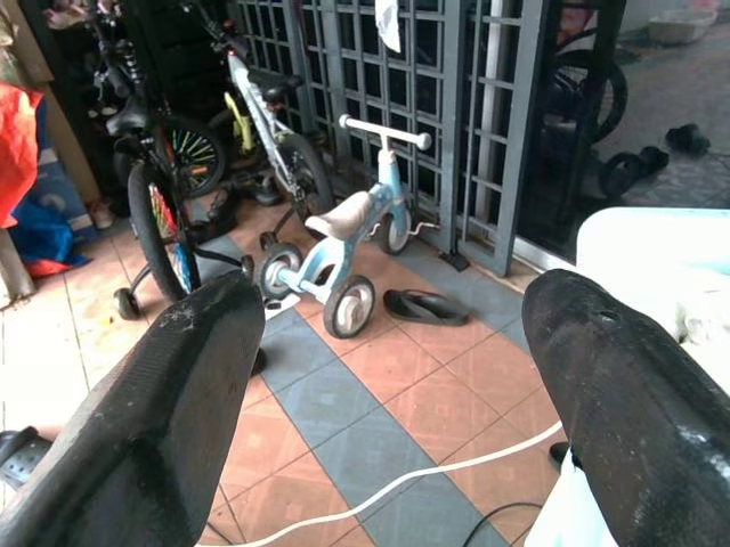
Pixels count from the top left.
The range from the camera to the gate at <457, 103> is 111.9 cm.
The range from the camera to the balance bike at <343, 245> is 117.7 cm.
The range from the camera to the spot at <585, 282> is 9.0 cm.
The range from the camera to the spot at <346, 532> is 80.8 cm.
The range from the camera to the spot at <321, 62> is 153.6 cm.
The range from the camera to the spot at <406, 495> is 84.7 cm.
